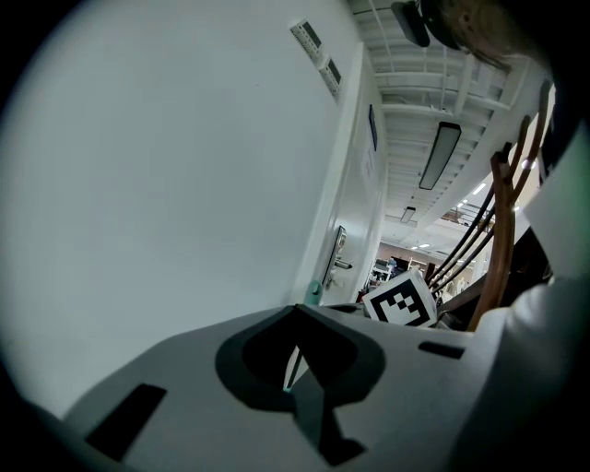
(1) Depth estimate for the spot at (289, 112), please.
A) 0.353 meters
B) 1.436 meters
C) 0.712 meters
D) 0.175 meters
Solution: D)
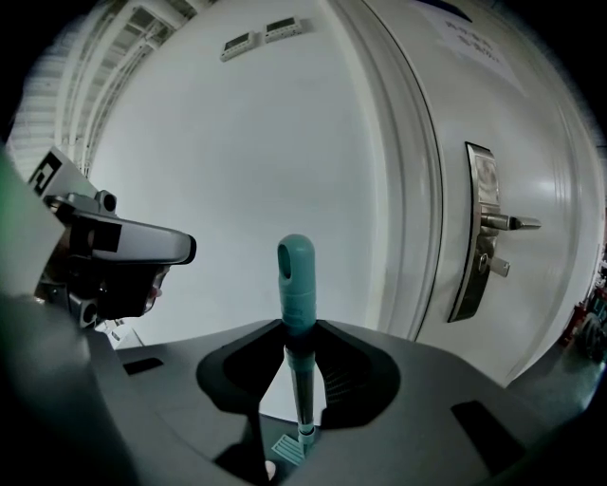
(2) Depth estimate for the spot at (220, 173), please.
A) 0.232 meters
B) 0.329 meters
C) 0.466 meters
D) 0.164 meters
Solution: A)
